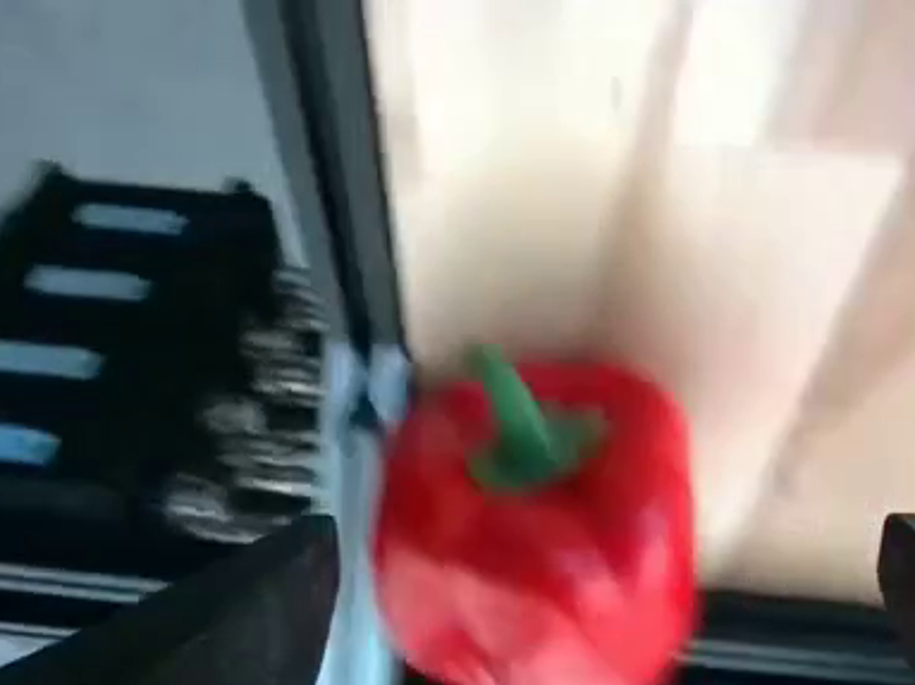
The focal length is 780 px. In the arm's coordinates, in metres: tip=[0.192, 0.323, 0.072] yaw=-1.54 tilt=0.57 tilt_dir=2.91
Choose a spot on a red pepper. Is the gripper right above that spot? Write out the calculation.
Red pepper: at (536, 509)
Spot straight below the gripper: (672, 228)
Error right in the image ≈ -0.018 m
Error up in the image ≈ -0.029 m
Image right, in the arm's axes = (cos(yaw), sin(yaw)) = (cos(-1.54), sin(-1.54)) = (0.031, -1.000)
Image up, in the arm's axes = (-sin(yaw), cos(yaw)) = (1.000, 0.031)
Move = error right · image right + error up · image up = -0.018 · (0.031, -1.000) + (-0.029) · (1.000, 0.031) = (-0.030, 0.017) m
New position = tip + move = (0.192, 0.323) + (-0.030, 0.017) = (0.162, 0.340) m
Length of the move = √((-0.030)² + 0.017²) = 0.034 m
Lined up (within 0.02 m)? 0.034 ≥ 0.02, so no
